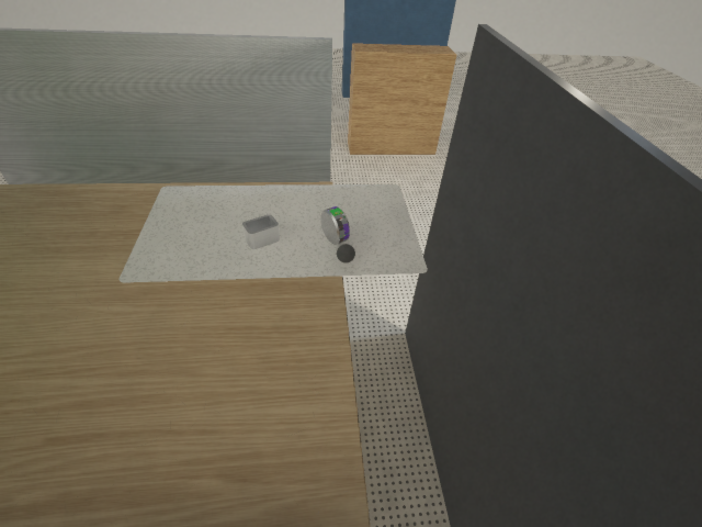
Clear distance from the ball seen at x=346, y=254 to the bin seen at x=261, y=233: 14.8 centimetres
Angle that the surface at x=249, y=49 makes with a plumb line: 0°
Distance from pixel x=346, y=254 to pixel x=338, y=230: 6.0 centimetres
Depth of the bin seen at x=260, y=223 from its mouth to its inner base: 3.9 centimetres
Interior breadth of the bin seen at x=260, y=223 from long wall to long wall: 3.8 centimetres
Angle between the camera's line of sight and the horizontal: 43°
